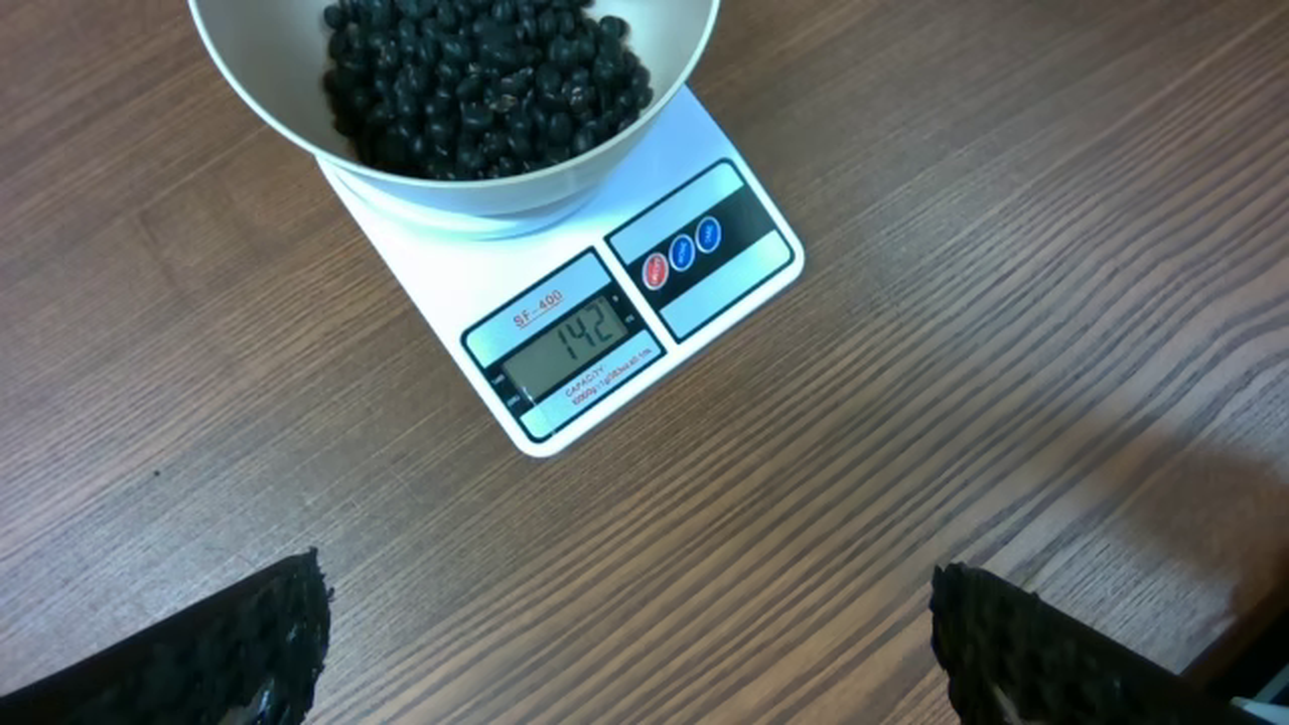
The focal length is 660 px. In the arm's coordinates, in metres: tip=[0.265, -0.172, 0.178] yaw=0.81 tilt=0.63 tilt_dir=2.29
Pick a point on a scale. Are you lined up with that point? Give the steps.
Scale: at (776, 250)
Where the gripper would land, going straight down: (614, 517)
Error right in the image ~ 0.068 m
Error up in the image ~ 0.116 m
Image right, in the arm's axes = (cos(yaw), sin(yaw)) = (cos(0.81), sin(0.81)) = (0.689, 0.724)
Image up, in the arm's axes = (-sin(yaw), cos(yaw)) = (-0.724, 0.689)
Move = error right * image right + error up * image up = 0.068 * (0.689, 0.724) + 0.116 * (-0.724, 0.689) = (-0.037, 0.129) m
Target = tip + move = (0.265, -0.172) + (-0.037, 0.129) = (0.228, -0.043) m
Length of the move = sqrt((-0.037)**2 + 0.129**2) = 0.134 m
Lined up (within 0.02 m)? 0.134 >= 0.02, so no
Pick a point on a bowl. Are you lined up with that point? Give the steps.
Bowl: at (466, 192)
Where the gripper would land, going straight down: (614, 517)
Error right in the image ~ -0.048 m
Error up in the image ~ 0.099 m
Image right, in the arm's axes = (cos(yaw), sin(yaw)) = (cos(0.81), sin(0.81)) = (0.689, 0.724)
Image up, in the arm's axes = (-sin(yaw), cos(yaw)) = (-0.724, 0.689)
Move = error right * image right + error up * image up = -0.048 * (0.689, 0.724) + 0.099 * (-0.724, 0.689) = (-0.105, 0.033) m
Target = tip + move = (0.265, -0.172) + (-0.105, 0.033) = (0.160, -0.139) m
Length of the move = sqrt((-0.105)**2 + 0.033**2) = 0.110 m
Lined up (within 0.02 m)? 0.110 >= 0.02, so no
